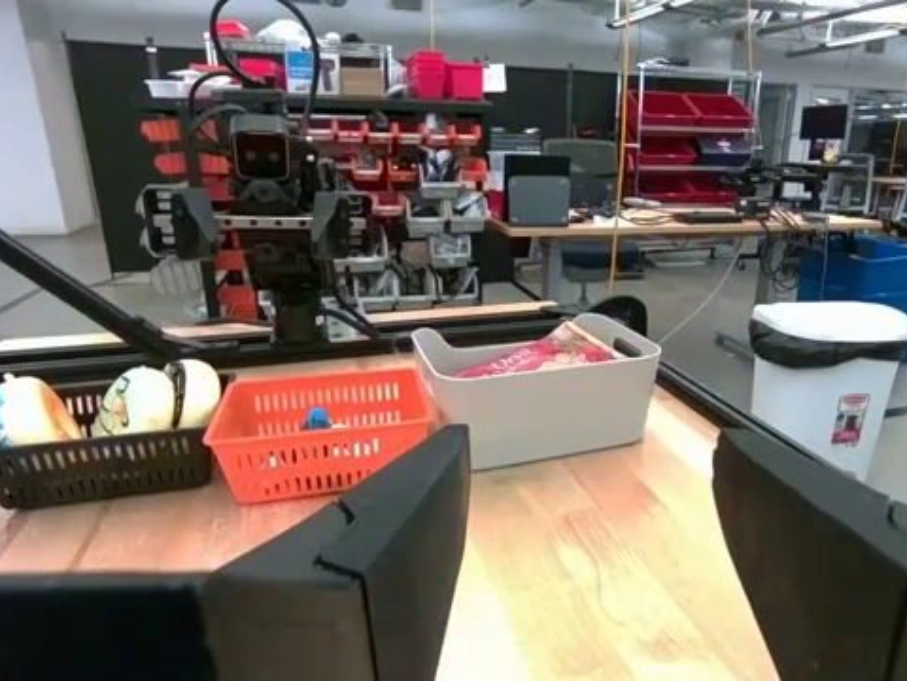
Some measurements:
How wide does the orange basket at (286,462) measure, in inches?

5.6 inches

